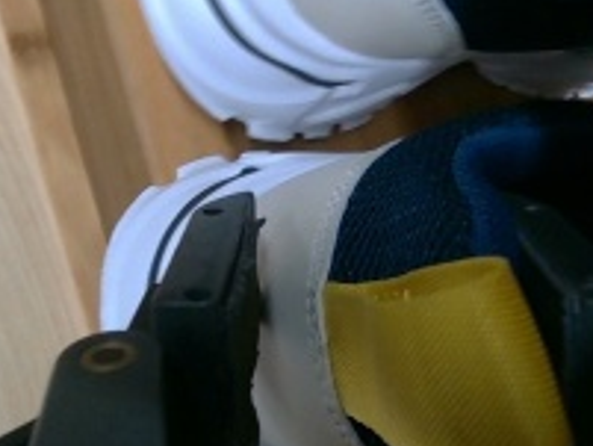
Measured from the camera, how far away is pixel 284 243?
0.112 metres

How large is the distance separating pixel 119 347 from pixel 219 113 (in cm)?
10.1

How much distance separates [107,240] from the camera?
13.28 inches

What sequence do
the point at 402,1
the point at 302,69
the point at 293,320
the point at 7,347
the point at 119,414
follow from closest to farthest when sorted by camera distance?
the point at 119,414 → the point at 293,320 → the point at 402,1 → the point at 302,69 → the point at 7,347

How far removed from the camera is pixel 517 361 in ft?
0.249

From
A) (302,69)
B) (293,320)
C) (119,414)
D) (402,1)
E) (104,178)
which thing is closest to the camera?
(119,414)

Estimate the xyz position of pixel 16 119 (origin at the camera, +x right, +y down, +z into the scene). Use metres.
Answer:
(-0.141, -0.052, 0.326)

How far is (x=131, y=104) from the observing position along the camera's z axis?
165 millimetres

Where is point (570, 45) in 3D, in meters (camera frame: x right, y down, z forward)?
(0.072, -0.046, 0.164)

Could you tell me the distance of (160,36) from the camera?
154 mm

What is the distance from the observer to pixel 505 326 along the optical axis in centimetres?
7.7

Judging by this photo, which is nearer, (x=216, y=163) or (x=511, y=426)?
(x=511, y=426)

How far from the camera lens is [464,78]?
0.682 ft

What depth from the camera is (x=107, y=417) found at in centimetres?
6.2

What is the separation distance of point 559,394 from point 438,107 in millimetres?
143

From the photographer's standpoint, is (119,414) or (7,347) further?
(7,347)

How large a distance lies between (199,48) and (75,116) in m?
0.208

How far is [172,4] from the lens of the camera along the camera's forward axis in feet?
0.489

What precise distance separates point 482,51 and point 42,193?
9.72 inches

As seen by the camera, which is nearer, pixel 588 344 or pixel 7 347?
pixel 588 344

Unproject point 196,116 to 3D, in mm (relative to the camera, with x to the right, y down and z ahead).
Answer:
(-26, -28, 168)

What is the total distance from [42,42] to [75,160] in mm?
63

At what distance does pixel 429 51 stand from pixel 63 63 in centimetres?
24.5
